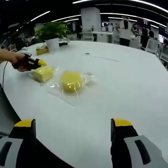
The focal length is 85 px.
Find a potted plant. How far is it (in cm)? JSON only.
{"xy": [51, 31], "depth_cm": 71.8}
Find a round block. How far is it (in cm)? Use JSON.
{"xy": [71, 81], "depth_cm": 29.1}
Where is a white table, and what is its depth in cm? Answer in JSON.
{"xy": [120, 88], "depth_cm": 28.1}
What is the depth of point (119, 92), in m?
0.27
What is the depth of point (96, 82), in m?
0.33
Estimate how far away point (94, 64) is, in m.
0.47
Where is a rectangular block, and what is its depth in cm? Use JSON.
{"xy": [42, 73], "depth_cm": 35.9}
